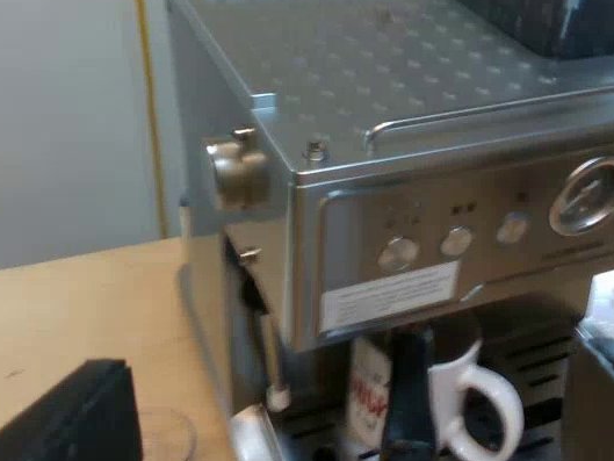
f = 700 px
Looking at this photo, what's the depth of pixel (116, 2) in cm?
From where the picture was taken, pixel (116, 2) is about 91.3 centimetres away.
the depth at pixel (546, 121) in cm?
Pixel (546, 121) has a depth from the camera of 30.7 centimetres.
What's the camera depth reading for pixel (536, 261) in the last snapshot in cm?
Seen from the camera, pixel (536, 261) in the last snapshot lies at a depth of 34.9 centimetres.
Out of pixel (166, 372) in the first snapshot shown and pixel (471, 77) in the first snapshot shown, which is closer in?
The nearer to the camera, of pixel (166, 372) in the first snapshot shown and pixel (471, 77) in the first snapshot shown, is pixel (471, 77) in the first snapshot shown.
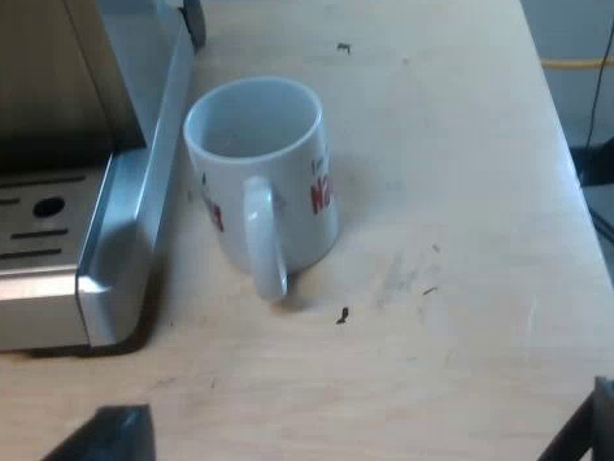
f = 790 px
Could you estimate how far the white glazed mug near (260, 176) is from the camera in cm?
The photo places the white glazed mug near (260, 176) at a depth of 44.5 centimetres.
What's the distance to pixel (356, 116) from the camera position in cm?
Looking through the camera, pixel (356, 116) is about 61.2 centimetres away.
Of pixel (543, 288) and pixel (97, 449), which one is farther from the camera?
In terms of distance to the camera, between pixel (97, 449) and pixel (543, 288) the larger belongs to pixel (543, 288).
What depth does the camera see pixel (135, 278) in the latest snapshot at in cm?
From the lens, pixel (135, 278) in the latest snapshot is about 46.8 centimetres away.
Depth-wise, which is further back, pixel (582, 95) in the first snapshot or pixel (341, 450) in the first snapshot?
Of pixel (582, 95) in the first snapshot and pixel (341, 450) in the first snapshot, the more remote from the camera is pixel (341, 450) in the first snapshot.
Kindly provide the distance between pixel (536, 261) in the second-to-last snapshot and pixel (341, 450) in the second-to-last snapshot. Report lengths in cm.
A straight line from pixel (536, 261) in the second-to-last snapshot to pixel (341, 450) in the second-to-last snapshot would be 20.5 centimetres long.
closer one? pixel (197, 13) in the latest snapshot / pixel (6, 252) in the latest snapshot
Between pixel (197, 13) in the latest snapshot and pixel (6, 252) in the latest snapshot, the one closer to the camera is pixel (6, 252) in the latest snapshot.
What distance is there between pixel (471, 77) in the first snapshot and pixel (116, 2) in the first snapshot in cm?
distance from pixel (471, 77) in the first snapshot to pixel (116, 2) in the first snapshot is roughly 69.1 centimetres
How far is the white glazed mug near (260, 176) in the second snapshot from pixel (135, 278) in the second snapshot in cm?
The real-world distance between the white glazed mug near (260, 176) in the second snapshot and pixel (135, 278) in the second snapshot is approximately 9.7 centimetres.
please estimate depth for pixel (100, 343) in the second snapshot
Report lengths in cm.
The depth of pixel (100, 343) in the second snapshot is 45.9 centimetres.
